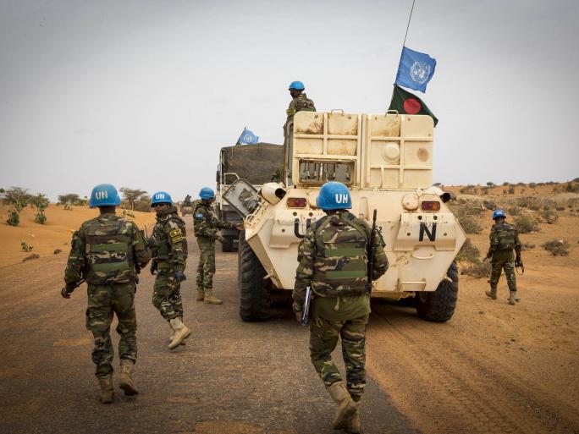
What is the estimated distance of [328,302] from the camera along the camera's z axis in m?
3.60

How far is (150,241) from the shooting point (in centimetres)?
558

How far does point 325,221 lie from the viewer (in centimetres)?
372

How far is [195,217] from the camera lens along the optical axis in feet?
26.6

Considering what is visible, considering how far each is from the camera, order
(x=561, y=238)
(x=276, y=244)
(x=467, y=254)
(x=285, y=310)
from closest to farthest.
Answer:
(x=276, y=244)
(x=285, y=310)
(x=467, y=254)
(x=561, y=238)

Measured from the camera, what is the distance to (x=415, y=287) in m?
6.07

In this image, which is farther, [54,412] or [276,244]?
[276,244]

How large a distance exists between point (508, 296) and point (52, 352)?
770 cm

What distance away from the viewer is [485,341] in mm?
6017

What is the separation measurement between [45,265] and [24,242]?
4829 mm

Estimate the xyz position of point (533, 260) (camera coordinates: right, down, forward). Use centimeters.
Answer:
(726, 131, 1443)

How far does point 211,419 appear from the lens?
3749mm

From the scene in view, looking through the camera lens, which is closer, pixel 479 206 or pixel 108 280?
pixel 108 280

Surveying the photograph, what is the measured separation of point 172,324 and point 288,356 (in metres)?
1.41

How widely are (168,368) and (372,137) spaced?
382 cm

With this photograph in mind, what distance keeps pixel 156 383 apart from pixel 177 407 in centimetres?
66

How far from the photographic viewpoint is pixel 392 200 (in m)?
6.17

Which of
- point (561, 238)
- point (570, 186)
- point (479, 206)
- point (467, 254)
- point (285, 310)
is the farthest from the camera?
point (570, 186)

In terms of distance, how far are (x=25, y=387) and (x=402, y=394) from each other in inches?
132

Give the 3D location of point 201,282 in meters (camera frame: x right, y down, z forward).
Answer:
(-1.52, 1.14, 8.47)

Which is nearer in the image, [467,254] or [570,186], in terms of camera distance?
[467,254]

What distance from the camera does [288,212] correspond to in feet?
19.1

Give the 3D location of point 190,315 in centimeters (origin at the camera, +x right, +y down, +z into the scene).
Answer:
(-149, 147, 737)
